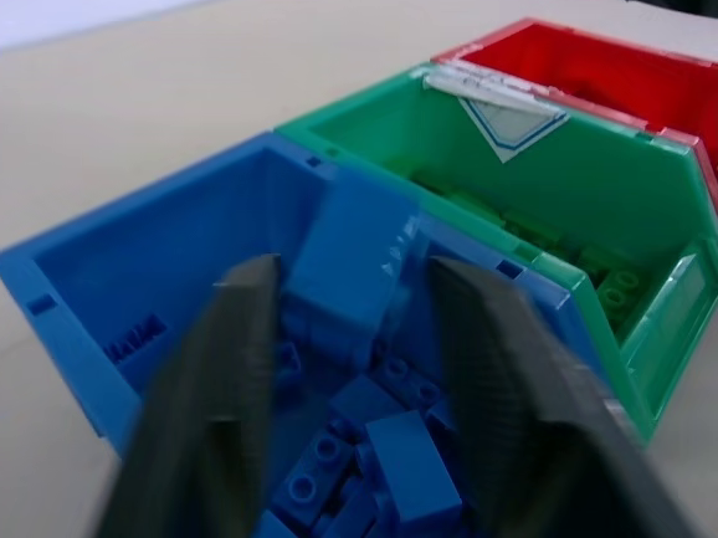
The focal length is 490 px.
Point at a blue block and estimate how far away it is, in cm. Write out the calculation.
Position in the image: (415, 493)
Endpoints: (374, 489), (443, 465)
Apparent size = sqrt((443 - 374)^2 + (489 - 465)^2) = 73 px
Actual size: about 2.3 cm
Depth = focal length * actual size / apparent size = 490 * 2.3 / 73 = 15.4 cm
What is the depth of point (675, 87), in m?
0.302
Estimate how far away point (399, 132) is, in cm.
27.3
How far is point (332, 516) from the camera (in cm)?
15.7
